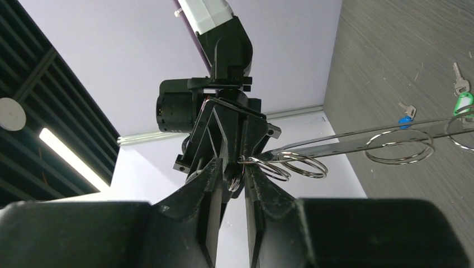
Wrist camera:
Looking at the image, how far left or right of the fingertips is the green-tagged key at pixel (466, 97), in meters? No need to be exact. right by 0.36
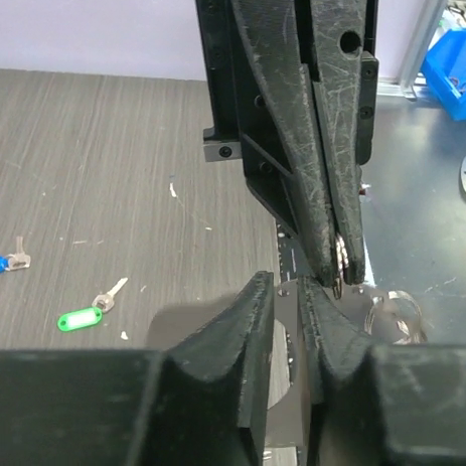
Looking at the image, how far left or right of the fingertips is the green-tagged key at pixel (81, 319), in meters? No need to be exact. left by 0.24
